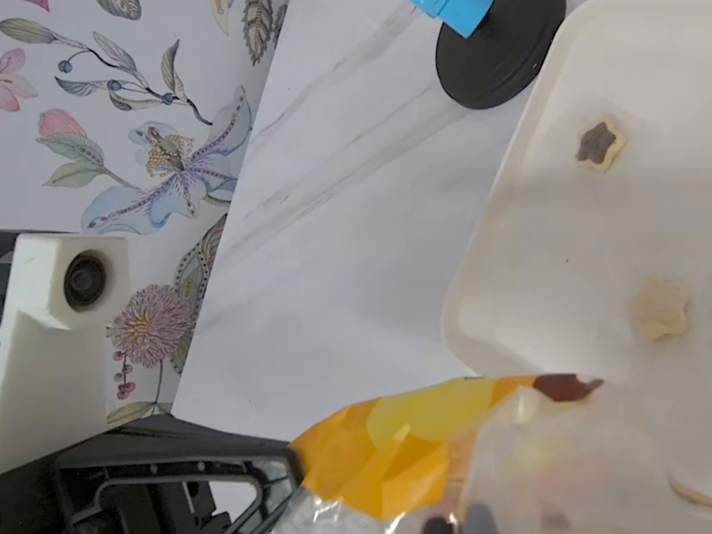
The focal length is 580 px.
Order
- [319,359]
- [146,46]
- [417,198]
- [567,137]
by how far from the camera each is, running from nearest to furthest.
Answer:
[567,137] < [417,198] < [319,359] < [146,46]

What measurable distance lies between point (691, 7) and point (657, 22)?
2.3 centimetres

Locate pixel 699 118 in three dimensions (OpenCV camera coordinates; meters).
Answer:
(0.177, -0.072, 0.268)

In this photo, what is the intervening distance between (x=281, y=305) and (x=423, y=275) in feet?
0.62

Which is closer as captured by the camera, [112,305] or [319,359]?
[112,305]

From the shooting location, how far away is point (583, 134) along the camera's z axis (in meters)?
0.32

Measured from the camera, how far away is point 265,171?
661 mm

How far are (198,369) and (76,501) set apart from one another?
475 millimetres

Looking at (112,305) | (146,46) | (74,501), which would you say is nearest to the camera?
(74,501)

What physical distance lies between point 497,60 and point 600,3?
0.265 ft

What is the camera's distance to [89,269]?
0.23m

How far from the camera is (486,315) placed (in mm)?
358

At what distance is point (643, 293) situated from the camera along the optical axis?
275mm

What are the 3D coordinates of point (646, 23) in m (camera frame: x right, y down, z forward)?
(0.167, -0.131, 0.302)

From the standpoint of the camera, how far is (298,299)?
54.4 cm

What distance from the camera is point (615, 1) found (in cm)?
31.3

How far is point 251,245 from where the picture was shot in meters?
0.65

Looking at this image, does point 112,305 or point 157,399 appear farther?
point 157,399

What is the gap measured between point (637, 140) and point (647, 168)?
0.68 inches

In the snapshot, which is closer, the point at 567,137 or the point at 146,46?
the point at 567,137

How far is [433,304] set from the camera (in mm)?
403

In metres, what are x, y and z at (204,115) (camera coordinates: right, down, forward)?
(-0.179, -0.176, 0.735)

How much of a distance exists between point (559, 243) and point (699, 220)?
0.08m
